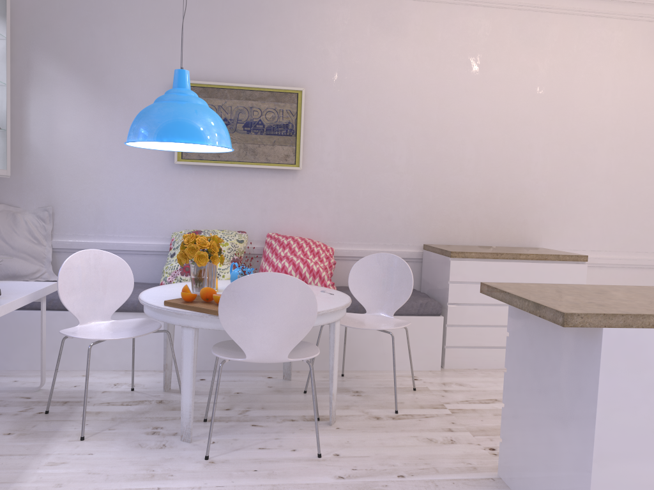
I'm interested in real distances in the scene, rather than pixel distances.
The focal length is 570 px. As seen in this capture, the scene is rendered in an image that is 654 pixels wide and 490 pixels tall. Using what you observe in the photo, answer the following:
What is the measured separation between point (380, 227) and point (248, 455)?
2462mm

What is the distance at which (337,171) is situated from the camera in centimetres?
453

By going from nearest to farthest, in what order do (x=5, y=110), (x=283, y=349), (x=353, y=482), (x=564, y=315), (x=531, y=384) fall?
(x=564, y=315), (x=531, y=384), (x=353, y=482), (x=283, y=349), (x=5, y=110)

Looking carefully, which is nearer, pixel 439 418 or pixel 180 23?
pixel 439 418

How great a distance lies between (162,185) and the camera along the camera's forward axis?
4367mm

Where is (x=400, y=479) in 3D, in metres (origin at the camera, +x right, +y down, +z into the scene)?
(0.31, 0.99, 2.39)

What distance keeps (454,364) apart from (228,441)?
194cm

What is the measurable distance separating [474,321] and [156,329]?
2.23 meters

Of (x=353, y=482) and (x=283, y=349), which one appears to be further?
(x=283, y=349)

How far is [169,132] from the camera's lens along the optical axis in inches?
109

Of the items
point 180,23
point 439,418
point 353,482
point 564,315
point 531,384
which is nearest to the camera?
point 564,315

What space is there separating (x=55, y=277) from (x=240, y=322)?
242 cm

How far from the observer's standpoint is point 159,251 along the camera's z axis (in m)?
4.39

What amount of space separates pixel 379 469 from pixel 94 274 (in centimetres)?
183

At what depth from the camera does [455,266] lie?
13.1 feet

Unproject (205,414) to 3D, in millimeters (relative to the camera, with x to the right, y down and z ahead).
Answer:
(-621, 869, 2904)

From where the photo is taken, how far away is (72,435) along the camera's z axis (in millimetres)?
2686

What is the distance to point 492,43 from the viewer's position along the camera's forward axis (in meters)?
4.61

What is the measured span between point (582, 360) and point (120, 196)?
354 centimetres

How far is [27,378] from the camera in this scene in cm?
347

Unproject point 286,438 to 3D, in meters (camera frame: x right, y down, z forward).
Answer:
(-0.20, 0.94, 2.75)

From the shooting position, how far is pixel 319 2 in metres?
4.40

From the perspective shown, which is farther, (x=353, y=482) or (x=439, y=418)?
(x=439, y=418)
